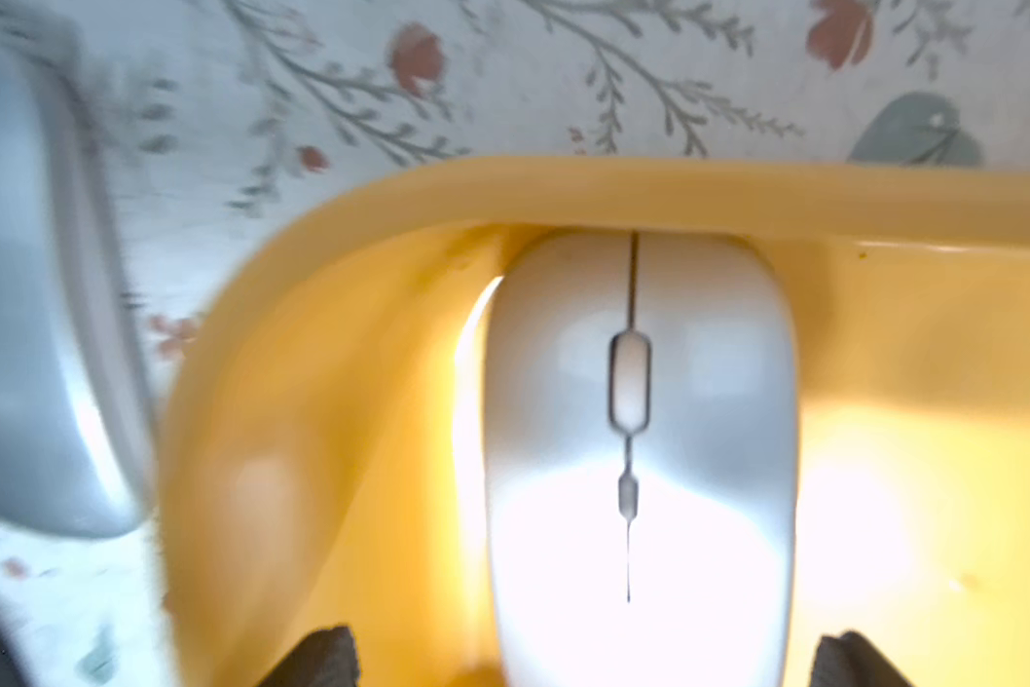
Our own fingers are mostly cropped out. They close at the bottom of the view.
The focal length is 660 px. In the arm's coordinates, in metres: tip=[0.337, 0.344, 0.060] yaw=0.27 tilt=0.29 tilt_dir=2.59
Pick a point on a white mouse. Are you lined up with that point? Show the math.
White mouse: pixel (641, 395)
Going straight down, the gripper lands at: (618, 563)
Error right in the image ≈ 0.003 m
Error up in the image ≈ 0.029 m
Image right, in the arm's axes = (cos(yaw), sin(yaw)) = (cos(0.27), sin(0.27)) = (0.964, 0.267)
Image up, in the arm's axes = (-sin(yaw), cos(yaw)) = (-0.267, 0.964)
Move = error right · image right + error up · image up = 0.003 · (0.964, 0.267) + 0.029 · (-0.267, 0.964) = (-0.005, 0.029) m
New position = tip + move = (0.337, 0.344) + (-0.005, 0.029) = (0.332, 0.373) m
Length of the move = √((-0.005)² + 0.029²) = 0.029 m
Lined up (within 0.02 m)? 0.029 ≥ 0.02, so no
